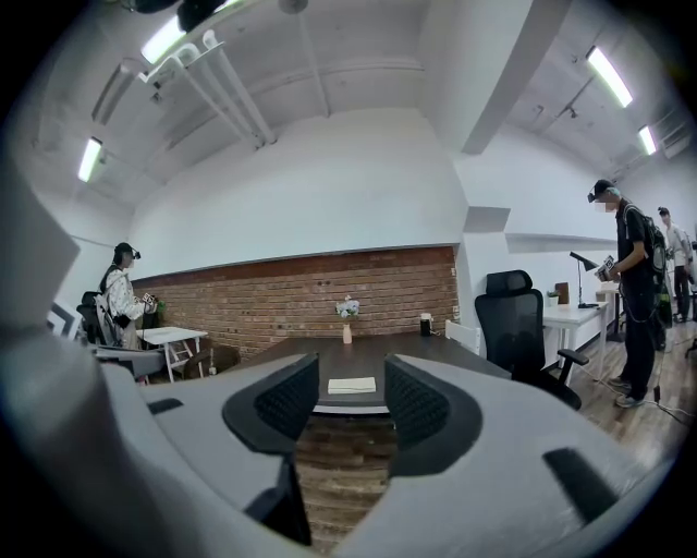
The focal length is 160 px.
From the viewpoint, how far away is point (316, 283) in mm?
1357

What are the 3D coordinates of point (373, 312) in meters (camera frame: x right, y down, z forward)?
(0.178, 0.305, 1.277)

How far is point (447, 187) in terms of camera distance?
1.193 meters

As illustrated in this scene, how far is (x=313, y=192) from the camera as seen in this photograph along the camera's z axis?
131.5 cm

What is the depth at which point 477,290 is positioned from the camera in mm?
1020

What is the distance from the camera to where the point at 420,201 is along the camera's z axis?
1.202 m

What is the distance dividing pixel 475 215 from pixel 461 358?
969 mm

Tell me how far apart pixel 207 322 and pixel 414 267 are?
218.3 centimetres

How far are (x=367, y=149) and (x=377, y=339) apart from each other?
5.372 feet

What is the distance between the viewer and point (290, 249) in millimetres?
1274

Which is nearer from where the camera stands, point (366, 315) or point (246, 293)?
point (366, 315)

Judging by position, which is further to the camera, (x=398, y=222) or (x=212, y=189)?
(x=212, y=189)

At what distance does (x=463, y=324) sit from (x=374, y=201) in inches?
47.96

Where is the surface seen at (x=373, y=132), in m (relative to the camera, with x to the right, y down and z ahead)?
(0.226, -1.421, 1.348)

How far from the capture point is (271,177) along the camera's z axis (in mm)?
1399

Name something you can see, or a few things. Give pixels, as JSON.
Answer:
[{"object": "glasses case", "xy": [351, 385]}]

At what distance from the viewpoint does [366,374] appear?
62.6cm
